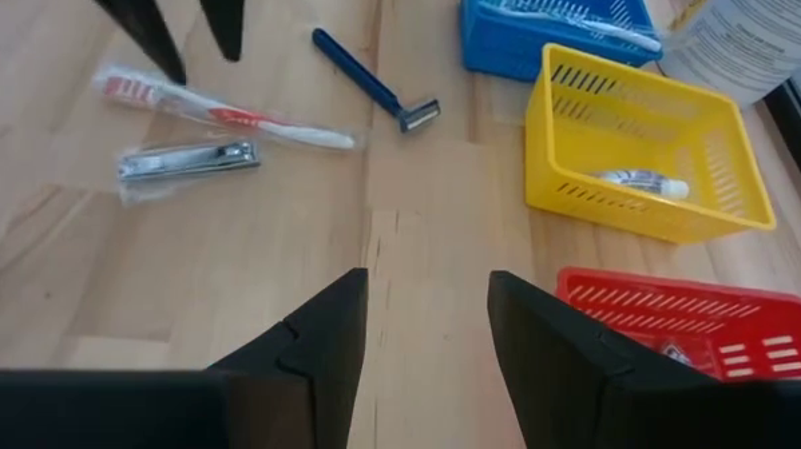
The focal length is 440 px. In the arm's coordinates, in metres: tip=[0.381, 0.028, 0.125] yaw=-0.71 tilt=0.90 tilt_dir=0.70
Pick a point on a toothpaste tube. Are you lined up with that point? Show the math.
Toothpaste tube: pixel (127, 86)
Where the gripper would land if it went straight down: (363, 377)
Offset right in the picture ≈ -0.158 m
Offset up in the picture ≈ 0.164 m
Picture right, in the arm's axes = (cos(yaw), sin(yaw)) = (cos(-0.71), sin(-0.71)) = (0.758, -0.652)
Picture up, in the arm's axes = (-sin(yaw), cos(yaw)) = (0.652, 0.758)
Move = offset right × picture right + offset up × picture up = -0.158 × (0.758, -0.652) + 0.164 × (0.652, 0.758) = (-0.013, 0.227) m
Target = tip + move = (0.381, 0.028) + (-0.013, 0.227) = (0.368, 0.255) m
Length of the move = √((-0.013)² + 0.227²) = 0.227 m
Lined up (within 0.02 m)? 0.227 ≥ 0.02, so no
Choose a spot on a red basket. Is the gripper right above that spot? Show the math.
Red basket: pixel (745, 334)
Where the gripper would land if it went straight down: (363, 377)
Offset right in the picture ≈ 0.226 m
Offset up in the picture ≈ 0.028 m
Picture right, in the arm's axes = (cos(yaw), sin(yaw)) = (cos(-0.71), sin(-0.71)) = (0.758, -0.652)
Picture up, in the arm's axes = (-sin(yaw), cos(yaw)) = (0.652, 0.758)
Move = offset right × picture right + offset up × picture up = 0.226 × (0.758, -0.652) + 0.028 × (0.652, 0.758) = (0.190, -0.126) m
Target = tip + move = (0.381, 0.028) + (0.190, -0.126) = (0.571, -0.098) m
Length of the move = √(0.190² + (-0.126)²) = 0.228 m
Lined up (within 0.02 m)? 0.228 ≥ 0.02, so no
